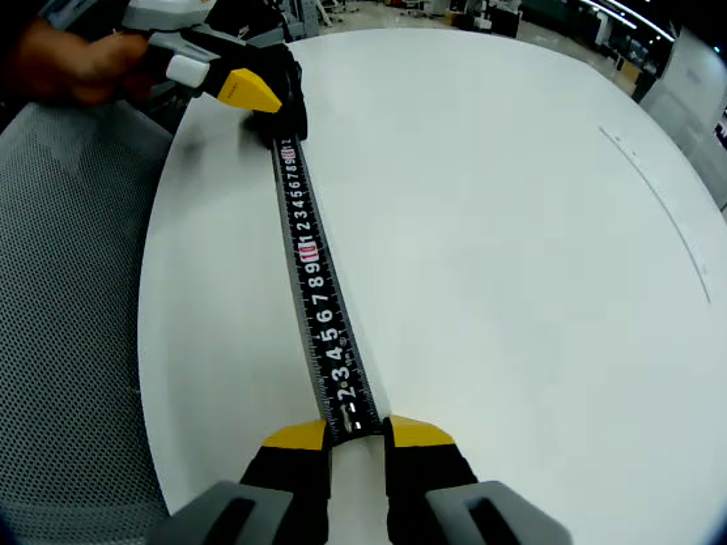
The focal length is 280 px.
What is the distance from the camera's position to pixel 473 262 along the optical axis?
16.4cm

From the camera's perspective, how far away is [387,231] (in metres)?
0.176

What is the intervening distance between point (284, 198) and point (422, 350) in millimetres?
134

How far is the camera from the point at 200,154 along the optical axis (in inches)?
9.33

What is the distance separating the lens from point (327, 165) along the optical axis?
20.8cm

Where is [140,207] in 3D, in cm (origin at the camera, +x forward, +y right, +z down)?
(21.6, -23.4, -7.4)

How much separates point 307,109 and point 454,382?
0.284 meters

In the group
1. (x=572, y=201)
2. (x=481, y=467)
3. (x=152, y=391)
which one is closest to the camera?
(x=481, y=467)

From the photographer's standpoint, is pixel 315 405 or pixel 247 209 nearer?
pixel 315 405

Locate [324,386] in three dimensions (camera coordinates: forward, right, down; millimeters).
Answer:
(118, -18, 52)

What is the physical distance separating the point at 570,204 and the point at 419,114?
0.167m

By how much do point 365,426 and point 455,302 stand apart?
0.278 ft

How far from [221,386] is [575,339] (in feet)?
0.726

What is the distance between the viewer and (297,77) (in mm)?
184

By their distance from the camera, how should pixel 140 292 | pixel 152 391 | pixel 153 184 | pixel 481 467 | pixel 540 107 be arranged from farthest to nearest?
1. pixel 540 107
2. pixel 153 184
3. pixel 140 292
4. pixel 152 391
5. pixel 481 467

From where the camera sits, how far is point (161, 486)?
10.1cm

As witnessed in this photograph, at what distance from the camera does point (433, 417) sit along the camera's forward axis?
0.408 feet

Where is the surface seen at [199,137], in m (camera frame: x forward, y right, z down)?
(0.256, -0.191, -0.162)

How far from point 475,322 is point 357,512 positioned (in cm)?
12.4

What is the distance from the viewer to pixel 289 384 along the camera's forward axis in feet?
0.444

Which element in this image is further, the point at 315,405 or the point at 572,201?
the point at 572,201

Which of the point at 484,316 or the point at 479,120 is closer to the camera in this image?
the point at 484,316

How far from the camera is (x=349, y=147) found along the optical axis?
218 mm
